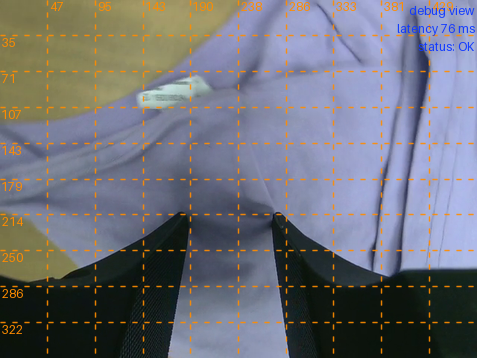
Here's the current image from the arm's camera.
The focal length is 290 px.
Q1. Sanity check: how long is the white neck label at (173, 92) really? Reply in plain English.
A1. around 1.3 in

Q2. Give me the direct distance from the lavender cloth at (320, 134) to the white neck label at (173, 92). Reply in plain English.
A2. Around 3.0 in, point to point.

